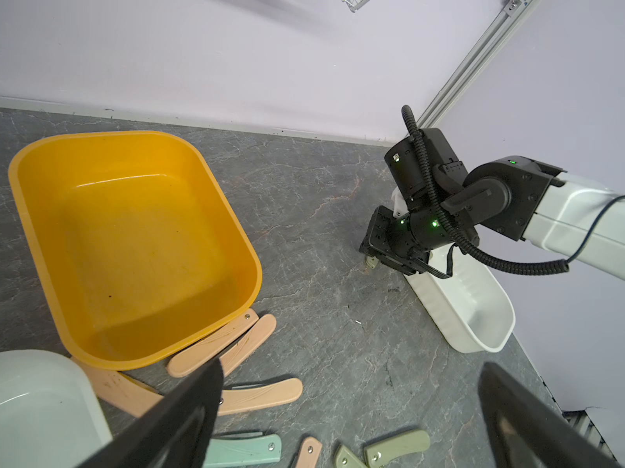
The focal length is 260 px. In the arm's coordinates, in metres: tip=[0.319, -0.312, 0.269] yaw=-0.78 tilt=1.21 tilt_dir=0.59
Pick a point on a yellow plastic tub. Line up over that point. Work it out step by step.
Yellow plastic tub: pixel (142, 249)
Going straight down, the gripper lands at: (225, 434)
Offset right in the picture ≈ -0.141 m
Offset up in the picture ≈ 0.163 m
Picture right, in the arm's axes = (cos(yaw), sin(yaw)) = (cos(-0.78), sin(-0.78)) = (0.711, -0.703)
Picture up, in the arm's axes = (-sin(yaw), cos(yaw)) = (0.703, 0.711)
Move = offset right * picture right + offset up * picture up = -0.141 * (0.711, -0.703) + 0.163 * (0.703, 0.711) = (0.014, 0.215) m
Goal = tip + move = (0.319, -0.312) + (0.014, 0.215) = (0.333, -0.097) m
Length of the move = sqrt(0.014^2 + 0.215^2) = 0.215 m
Lined up before the move (within 0.02 m)? 0.215 >= 0.02, so no
